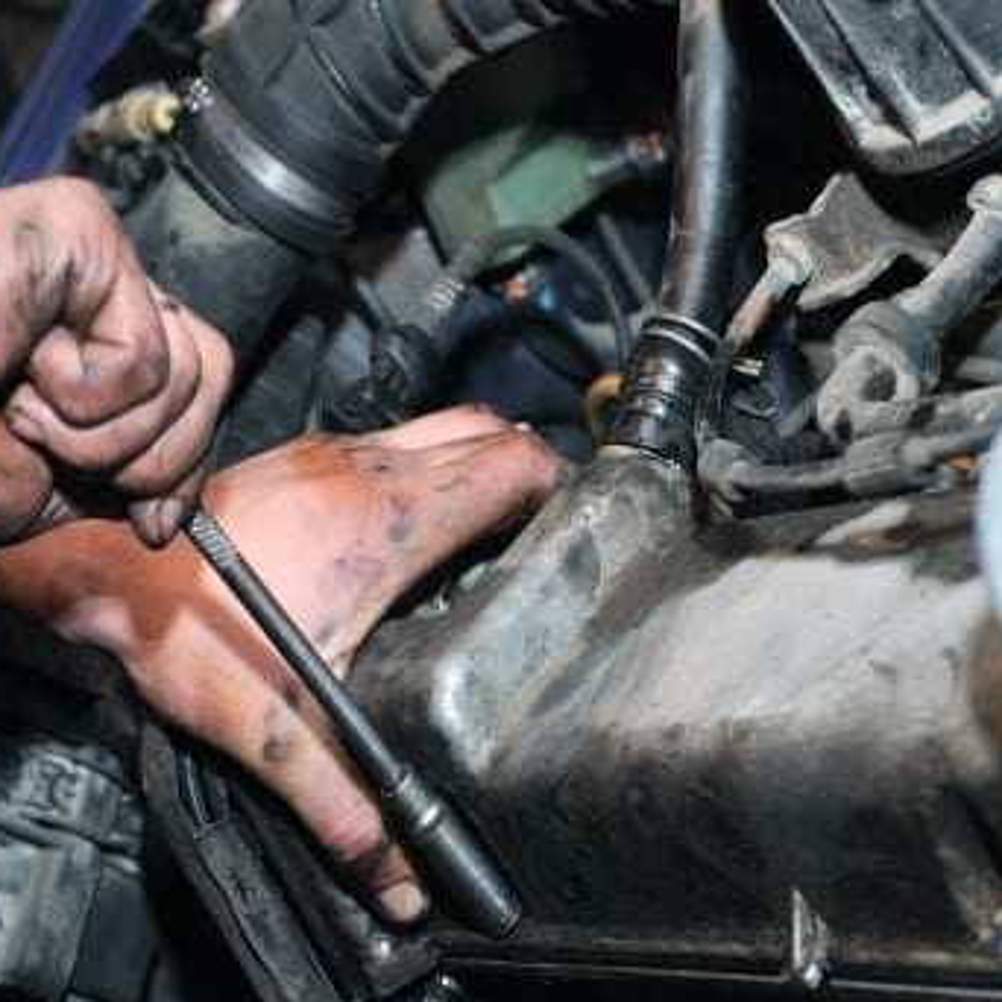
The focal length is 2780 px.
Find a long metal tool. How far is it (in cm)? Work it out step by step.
Pixel: (373, 754)
Endpoints: (191, 511), (508, 930)
Size in the image = sqrt((508 - 191)^2 + (930 - 511)^2) = 525 px
Physical size ≈ 18.0 cm
Depth = focal length * physical size / size in the image = 2780 * 18.0 / 525 = 95.3 cm
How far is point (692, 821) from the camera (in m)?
0.872
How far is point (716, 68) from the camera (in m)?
1.020
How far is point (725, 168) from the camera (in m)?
1.015
